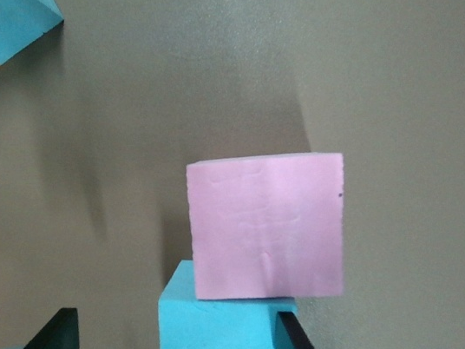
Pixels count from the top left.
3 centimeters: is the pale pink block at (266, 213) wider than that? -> yes
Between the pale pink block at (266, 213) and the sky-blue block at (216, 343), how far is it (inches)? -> Around 2.5 inches, point to point.
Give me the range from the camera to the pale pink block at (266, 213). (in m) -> Close to 0.138 meters.
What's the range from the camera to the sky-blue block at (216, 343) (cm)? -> 14.9 centimeters from the camera.
